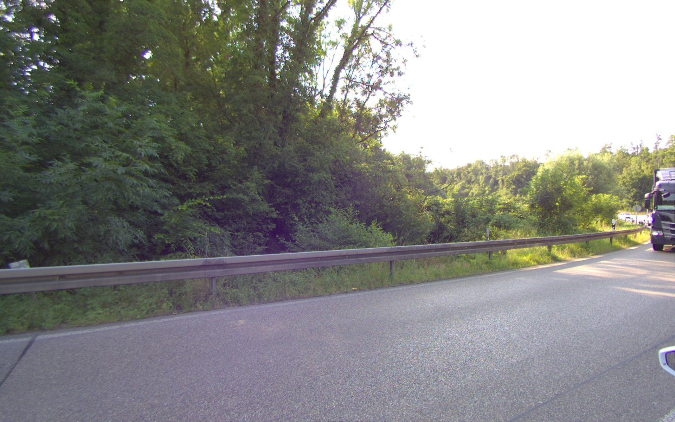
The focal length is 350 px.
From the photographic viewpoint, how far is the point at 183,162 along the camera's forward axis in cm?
1200

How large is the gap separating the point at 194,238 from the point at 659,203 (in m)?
19.8

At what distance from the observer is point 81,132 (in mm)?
8280

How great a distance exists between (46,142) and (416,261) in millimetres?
9055

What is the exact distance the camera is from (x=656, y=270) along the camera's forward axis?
9343 millimetres

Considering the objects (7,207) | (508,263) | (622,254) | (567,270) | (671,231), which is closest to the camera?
(7,207)

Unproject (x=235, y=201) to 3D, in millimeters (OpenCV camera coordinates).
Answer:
(-3571, -405, 11764)

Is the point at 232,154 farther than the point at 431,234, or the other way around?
the point at 431,234

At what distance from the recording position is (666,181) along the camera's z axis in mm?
15880

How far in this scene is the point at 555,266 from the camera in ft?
33.1

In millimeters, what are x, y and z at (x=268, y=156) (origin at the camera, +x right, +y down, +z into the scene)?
(-2911, -2240, 14104)

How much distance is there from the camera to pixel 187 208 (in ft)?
30.1

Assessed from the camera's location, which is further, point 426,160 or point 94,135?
point 426,160

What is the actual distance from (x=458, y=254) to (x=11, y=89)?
1140 centimetres

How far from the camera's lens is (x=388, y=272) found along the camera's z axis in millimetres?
7962

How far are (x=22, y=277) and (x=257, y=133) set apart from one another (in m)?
10.3

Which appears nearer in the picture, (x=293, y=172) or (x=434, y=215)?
(x=293, y=172)

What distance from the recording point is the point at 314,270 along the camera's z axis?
7.75 metres

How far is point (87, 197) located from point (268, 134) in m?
9.64

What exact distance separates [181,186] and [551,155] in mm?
49474

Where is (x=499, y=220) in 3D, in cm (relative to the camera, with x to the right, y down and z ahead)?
(852, 36, 1844)

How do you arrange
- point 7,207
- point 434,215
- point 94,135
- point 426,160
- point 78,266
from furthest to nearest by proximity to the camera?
point 426,160, point 434,215, point 94,135, point 7,207, point 78,266

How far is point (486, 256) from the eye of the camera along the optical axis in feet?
33.6
